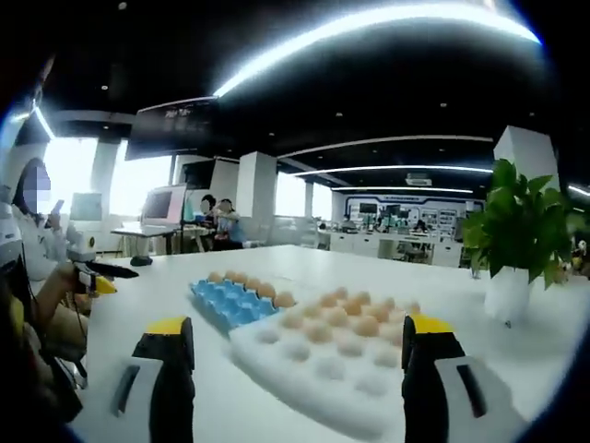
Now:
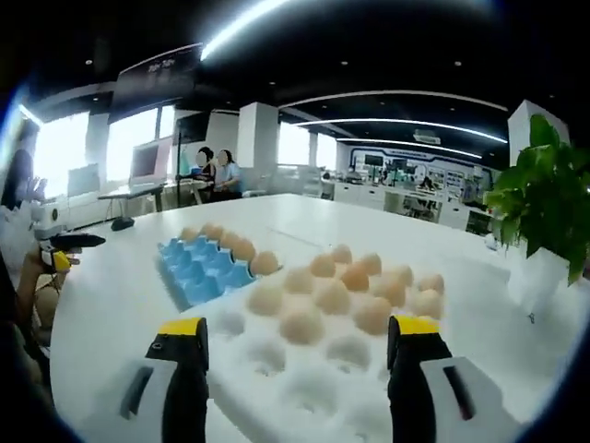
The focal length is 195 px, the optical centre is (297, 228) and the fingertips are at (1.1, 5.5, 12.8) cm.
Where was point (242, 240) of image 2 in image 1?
[264, 283]
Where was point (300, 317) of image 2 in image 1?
[318, 330]
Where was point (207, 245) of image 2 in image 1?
[234, 286]
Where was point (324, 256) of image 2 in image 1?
[328, 294]
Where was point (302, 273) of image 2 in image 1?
[315, 305]
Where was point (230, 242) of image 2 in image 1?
[254, 285]
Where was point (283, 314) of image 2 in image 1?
[305, 330]
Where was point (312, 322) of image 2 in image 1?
[326, 333]
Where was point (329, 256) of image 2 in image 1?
[332, 293]
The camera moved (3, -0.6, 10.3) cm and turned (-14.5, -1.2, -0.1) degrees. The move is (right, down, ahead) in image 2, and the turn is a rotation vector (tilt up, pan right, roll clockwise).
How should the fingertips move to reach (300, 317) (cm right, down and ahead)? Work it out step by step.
Match in image 1: (318, 330)
Lens distortion: too large to triangulate
Depth by eye ≈ 16.4 cm
Right of the camera ≈ 0.3 cm
Down from the camera ≈ 8.0 cm
Offset = (right, down, depth) - fingertips = (0.3, 8.0, 16.4) - (1.1, 5.5, 12.8) = (-0.8, 2.5, 3.6) cm
Would closing now pinch that exact spot? no
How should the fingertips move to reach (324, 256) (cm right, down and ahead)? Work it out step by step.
Match in image 1: (328, 294)
Lens distortion: too large to triangulate
Depth by eye ≈ 27.9 cm
Right of the camera = (x - centre x) × depth / focal length = (324 - 297) × 27.9 / 195 = 3.9 cm
Down from the camera = (y - centre y) × depth / focal length = (256 - 228) × 27.9 / 195 = 4.0 cm
Offset = (right, down, depth) - fingertips = (3.9, 4.0, 27.9) - (1.1, 5.5, 12.8) = (2.8, -1.5, 15.1) cm
Would closing now pinch that exact spot? no
